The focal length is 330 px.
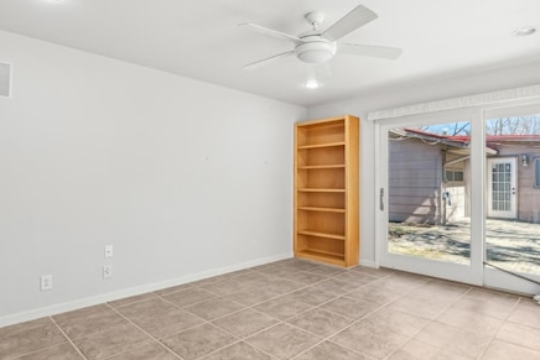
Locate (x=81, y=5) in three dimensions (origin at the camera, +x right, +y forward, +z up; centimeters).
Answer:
(-136, 241, 126)

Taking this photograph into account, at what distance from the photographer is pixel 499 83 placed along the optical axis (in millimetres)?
3538

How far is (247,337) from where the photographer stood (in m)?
2.61

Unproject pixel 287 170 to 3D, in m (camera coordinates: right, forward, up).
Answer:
(0.30, 5.29, 0.17)

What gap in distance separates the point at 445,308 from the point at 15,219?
3.95 meters

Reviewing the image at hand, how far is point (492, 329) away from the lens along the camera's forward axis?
2677 mm

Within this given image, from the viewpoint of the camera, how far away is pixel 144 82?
367cm

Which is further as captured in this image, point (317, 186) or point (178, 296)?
point (317, 186)

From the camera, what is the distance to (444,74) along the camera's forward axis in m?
3.77

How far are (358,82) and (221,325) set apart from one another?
3171 mm

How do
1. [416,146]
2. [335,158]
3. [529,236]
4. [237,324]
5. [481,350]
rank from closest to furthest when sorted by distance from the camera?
1. [481,350]
2. [237,324]
3. [529,236]
4. [416,146]
5. [335,158]

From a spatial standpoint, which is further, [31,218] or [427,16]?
[31,218]

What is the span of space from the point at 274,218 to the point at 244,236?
24.2 inches

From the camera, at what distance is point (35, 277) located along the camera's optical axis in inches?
119

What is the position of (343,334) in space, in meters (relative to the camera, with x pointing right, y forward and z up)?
(0.59, 2.63, -1.22)

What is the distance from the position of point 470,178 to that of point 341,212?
1.75 m

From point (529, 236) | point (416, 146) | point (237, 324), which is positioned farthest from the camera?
point (416, 146)

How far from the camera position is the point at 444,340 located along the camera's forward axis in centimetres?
251

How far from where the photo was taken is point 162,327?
9.26 feet

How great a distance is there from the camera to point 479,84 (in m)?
3.68

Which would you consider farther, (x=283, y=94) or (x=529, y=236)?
(x=283, y=94)

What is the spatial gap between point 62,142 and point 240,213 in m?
2.28

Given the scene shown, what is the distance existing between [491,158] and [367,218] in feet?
5.75
